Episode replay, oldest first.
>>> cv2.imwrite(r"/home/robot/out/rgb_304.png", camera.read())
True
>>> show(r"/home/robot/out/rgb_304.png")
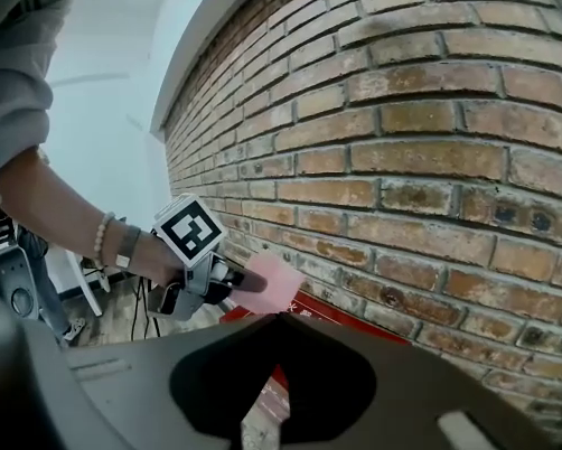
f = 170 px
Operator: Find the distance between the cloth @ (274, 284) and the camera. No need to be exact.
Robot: 29 centimetres
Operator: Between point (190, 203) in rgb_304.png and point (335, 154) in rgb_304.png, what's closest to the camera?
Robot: Point (190, 203) in rgb_304.png
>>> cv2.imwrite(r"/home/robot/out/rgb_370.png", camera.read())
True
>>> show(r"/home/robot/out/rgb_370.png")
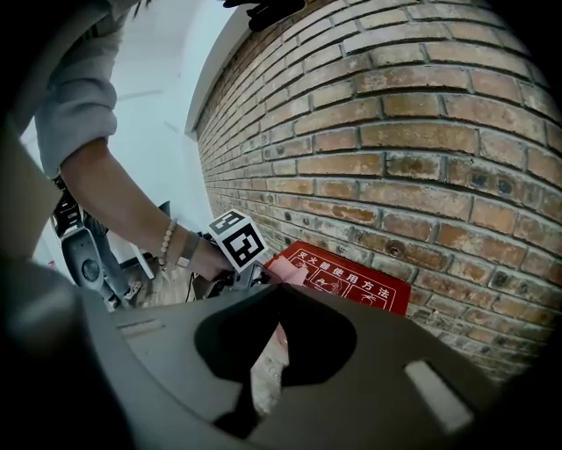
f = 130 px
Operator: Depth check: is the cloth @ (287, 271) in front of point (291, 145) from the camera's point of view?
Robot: Yes
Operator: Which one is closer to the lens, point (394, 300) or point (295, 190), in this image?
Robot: Point (394, 300)
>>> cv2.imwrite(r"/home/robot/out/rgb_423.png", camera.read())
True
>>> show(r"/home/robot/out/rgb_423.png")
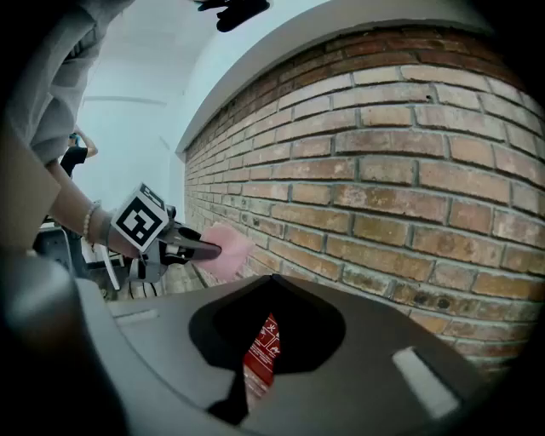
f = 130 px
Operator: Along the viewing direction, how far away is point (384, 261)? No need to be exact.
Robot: 20 centimetres
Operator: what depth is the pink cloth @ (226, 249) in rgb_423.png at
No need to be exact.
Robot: 26 centimetres
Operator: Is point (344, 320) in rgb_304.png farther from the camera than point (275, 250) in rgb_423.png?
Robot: No
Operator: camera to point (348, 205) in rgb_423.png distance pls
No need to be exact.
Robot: 25 centimetres
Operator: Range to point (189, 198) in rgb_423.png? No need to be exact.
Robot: 126 centimetres
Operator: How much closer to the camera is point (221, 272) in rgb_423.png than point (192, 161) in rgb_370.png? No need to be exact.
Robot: 115 centimetres
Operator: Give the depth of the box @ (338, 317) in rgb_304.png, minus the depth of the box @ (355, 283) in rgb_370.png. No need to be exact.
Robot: 5 centimetres
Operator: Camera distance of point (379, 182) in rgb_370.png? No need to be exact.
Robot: 24 centimetres
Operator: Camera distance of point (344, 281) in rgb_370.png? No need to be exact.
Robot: 28 centimetres
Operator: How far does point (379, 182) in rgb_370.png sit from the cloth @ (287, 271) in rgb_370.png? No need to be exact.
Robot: 29 centimetres
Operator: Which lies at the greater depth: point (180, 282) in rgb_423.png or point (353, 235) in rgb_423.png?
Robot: Point (180, 282) in rgb_423.png
